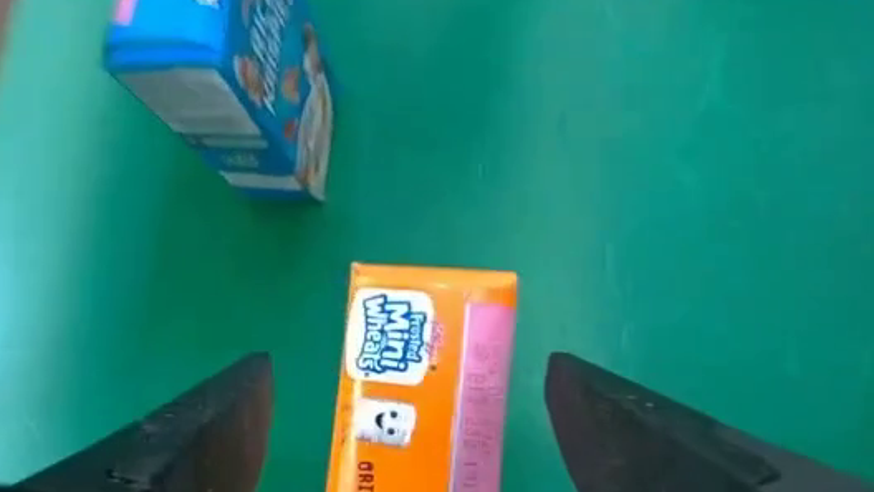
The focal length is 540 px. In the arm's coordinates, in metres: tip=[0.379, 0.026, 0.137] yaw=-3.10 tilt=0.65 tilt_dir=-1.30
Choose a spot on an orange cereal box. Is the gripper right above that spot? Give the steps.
Orange cereal box: at (419, 418)
Spot straight below the gripper: (416, 381)
Error right in the image ~ 0.001 m
Error up in the image ~ -0.008 m
Image right, in the arm's axes = (cos(yaw), sin(yaw)) = (cos(-3.10), sin(-3.10)) = (-0.999, -0.042)
Image up, in the arm's axes = (-sin(yaw), cos(yaw)) = (0.042, -0.999)
Move = error right * image right + error up * image up = 0.001 * (-0.999, -0.042) + (-0.008) * (0.042, -0.999) = (-0.001, 0.008) m
Target = tip + move = (0.379, 0.026) + (-0.001, 0.008) = (0.378, 0.034) m
Length of the move = sqrt((-0.001)**2 + 0.008**2) = 0.008 m
Lined up (within 0.02 m)? 0.008 < 0.02, so yes
